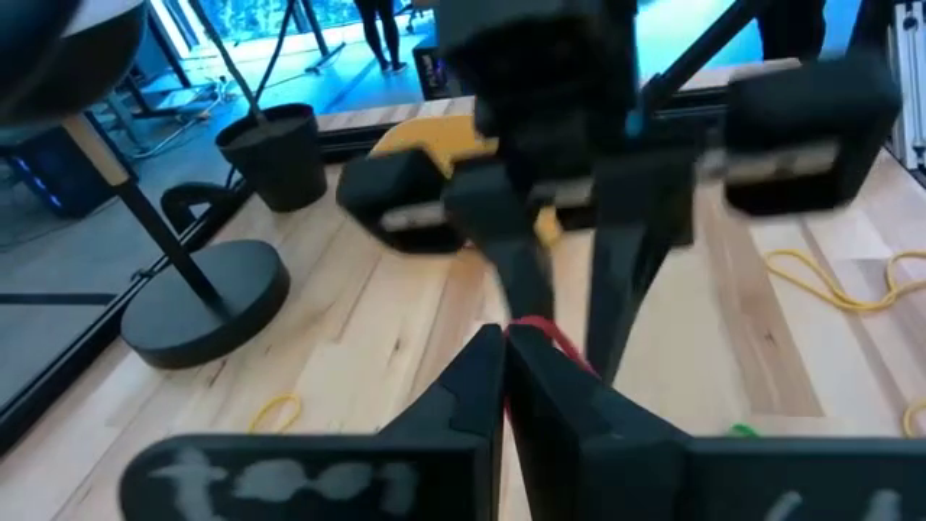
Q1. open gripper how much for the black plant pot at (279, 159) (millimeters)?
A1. 93 mm.

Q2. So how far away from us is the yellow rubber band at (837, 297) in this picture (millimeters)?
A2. 328 mm.

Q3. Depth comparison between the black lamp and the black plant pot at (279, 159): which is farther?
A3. The black plant pot.

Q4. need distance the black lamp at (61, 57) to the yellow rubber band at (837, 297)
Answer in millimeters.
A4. 524 mm.

